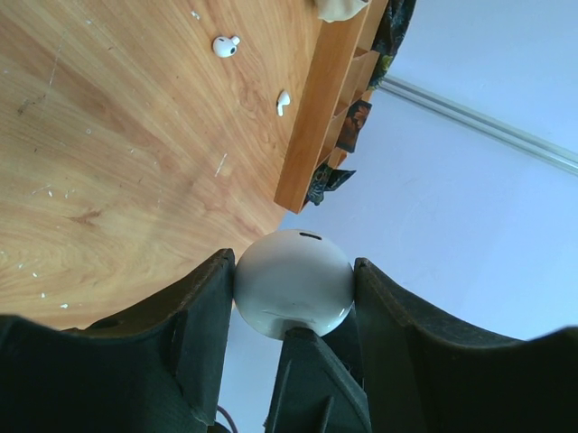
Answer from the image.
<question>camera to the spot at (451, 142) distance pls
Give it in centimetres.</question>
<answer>Roughly 81.9 cm.</answer>
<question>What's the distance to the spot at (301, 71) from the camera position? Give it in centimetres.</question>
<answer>44.1 cm or so.</answer>
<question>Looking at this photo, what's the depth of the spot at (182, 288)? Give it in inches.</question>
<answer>Close to 4.0 in.</answer>
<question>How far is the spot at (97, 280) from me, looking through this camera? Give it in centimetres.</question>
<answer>Roughly 26.7 cm.</answer>
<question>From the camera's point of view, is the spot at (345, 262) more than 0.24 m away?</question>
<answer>no</answer>
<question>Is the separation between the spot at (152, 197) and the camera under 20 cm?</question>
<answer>no</answer>
